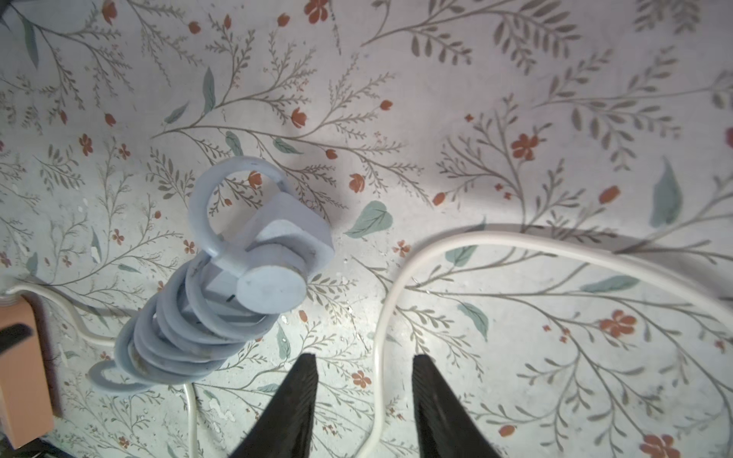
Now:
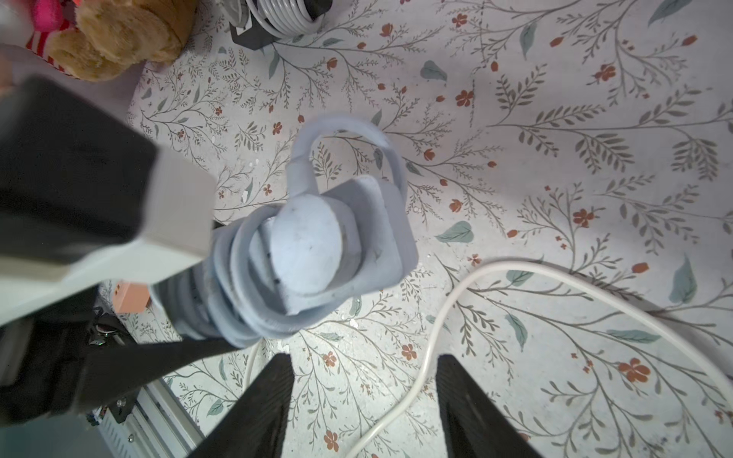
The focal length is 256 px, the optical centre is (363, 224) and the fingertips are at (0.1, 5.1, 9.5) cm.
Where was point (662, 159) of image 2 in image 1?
[619, 18]
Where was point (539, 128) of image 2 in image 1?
[436, 24]
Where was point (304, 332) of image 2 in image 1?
[240, 392]
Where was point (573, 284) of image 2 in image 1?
[527, 245]
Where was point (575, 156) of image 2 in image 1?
[496, 54]
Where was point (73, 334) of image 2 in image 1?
out of view
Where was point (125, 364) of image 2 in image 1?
out of view
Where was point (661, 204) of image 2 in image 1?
[625, 92]
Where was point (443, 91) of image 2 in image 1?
[283, 4]
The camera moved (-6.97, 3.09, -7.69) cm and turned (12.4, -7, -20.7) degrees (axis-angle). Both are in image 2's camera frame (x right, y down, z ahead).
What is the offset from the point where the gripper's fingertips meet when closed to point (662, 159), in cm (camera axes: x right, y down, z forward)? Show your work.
Same point in image 1: (619, 18)
Lens distortion: small
With the camera's turn undone = (619, 18) rotated by (-12.4, 7, 20.7) degrees = (708, 180)
Shift in x = 708 - 662 = 46 px
Pixels from centre = 708 - 363 = 345 px
Depth = (focal length * move right - pixels from centre * move ahead) / shift = (256 * (-6.97) - 345 * (-7.69)) / 46 = (-1784.32 - (-2653.05)) / 46 = 868.73 / 46 = 18.9 cm
Right of the camera ≈ 22.1 cm
Down from the camera ≈ -4.4 cm
Offset = (right, down, depth) - fingertips = (22.1, -4.4, 18.9) - (0.1, 5.1, 9.5) = (22.0, -9.5, 9.4) cm
Between the fingers? no
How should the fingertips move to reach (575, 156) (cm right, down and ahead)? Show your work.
Same point in image 1: (496, 54)
Lens distortion: small, but non-square pixels can throw off triangulation
Depth ≈ 21.3 cm
Right of the camera ≈ 17.6 cm
Down from the camera ≈ -5.3 cm
Offset = (right, down, depth) - fingertips = (17.6, -5.3, 21.3) - (0.1, 5.1, 9.5) = (17.5, -10.4, 11.8) cm
Between the fingers? no
